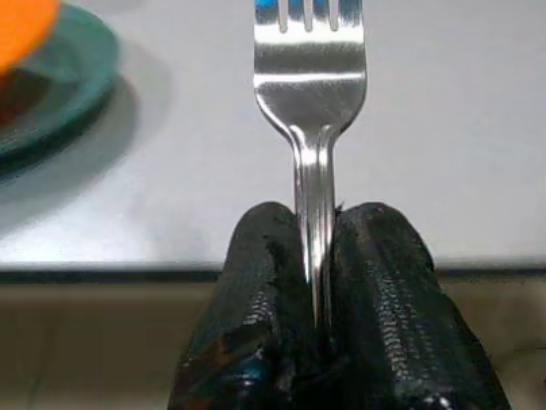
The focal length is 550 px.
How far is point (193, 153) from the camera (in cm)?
30.3
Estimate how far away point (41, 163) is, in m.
0.289
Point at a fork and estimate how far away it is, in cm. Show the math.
Location: (310, 64)
Opposite edges: (257, 100), (362, 100)
Apparent size = 362 - 257 = 105 px
Physical size ~ 2.2 cm
Depth = focal length * physical size / apparent size = 550 * 2.2 / 105 = 11.5 cm
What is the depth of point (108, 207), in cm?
26.7
